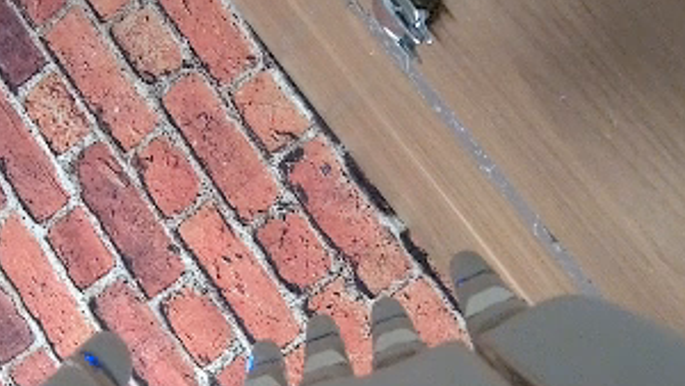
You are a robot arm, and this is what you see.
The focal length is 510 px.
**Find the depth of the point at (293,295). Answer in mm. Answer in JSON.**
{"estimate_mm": 577}

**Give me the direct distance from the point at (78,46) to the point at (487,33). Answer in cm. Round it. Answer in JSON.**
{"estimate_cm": 54}

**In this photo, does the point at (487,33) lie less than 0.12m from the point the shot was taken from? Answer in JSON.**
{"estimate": false}

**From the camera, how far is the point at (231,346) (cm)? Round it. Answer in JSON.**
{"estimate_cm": 56}

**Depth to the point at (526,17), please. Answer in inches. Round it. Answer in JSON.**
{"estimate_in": 9}

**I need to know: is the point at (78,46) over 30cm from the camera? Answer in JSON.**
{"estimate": true}

